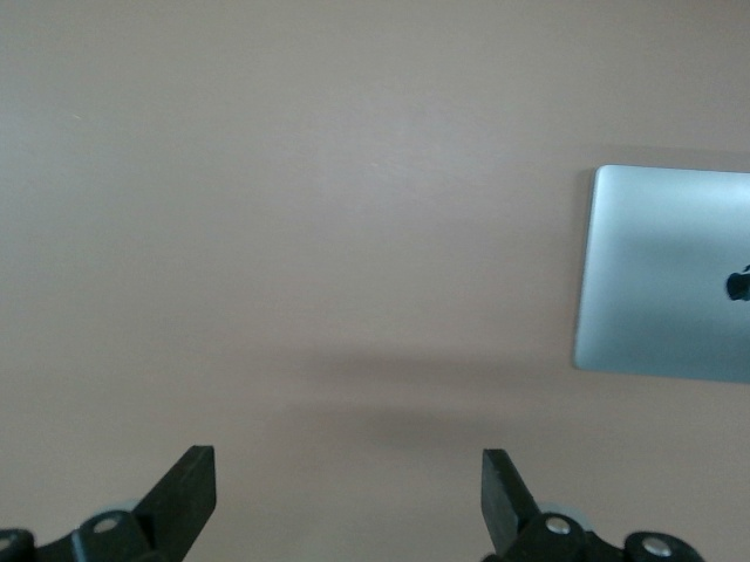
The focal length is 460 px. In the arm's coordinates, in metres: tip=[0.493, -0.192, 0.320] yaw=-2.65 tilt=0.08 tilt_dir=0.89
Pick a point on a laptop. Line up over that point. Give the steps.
Laptop: at (665, 292)
Going straight down, the gripper lands at: (390, 309)
Offset right in the picture ≈ 0.280 m
Offset up in the picture ≈ 0.016 m
Picture right, in the arm's axes = (cos(yaw), sin(yaw)) = (cos(-2.65), sin(-2.65)) = (-0.882, -0.472)
Picture up, in the arm's axes = (-sin(yaw), cos(yaw)) = (0.472, -0.882)
Move = offset right · picture right + offset up · picture up = 0.280 · (-0.882, -0.472) + 0.016 · (0.472, -0.882) = (-0.239, -0.146) m
Target = tip + move = (0.493, -0.192) + (-0.239, -0.146) = (0.254, -0.338) m
Length of the move = √((-0.239)² + (-0.146)²) = 0.280 m
Lined up before moving (within 0.02 m)? 0.280 ≥ 0.02, so no
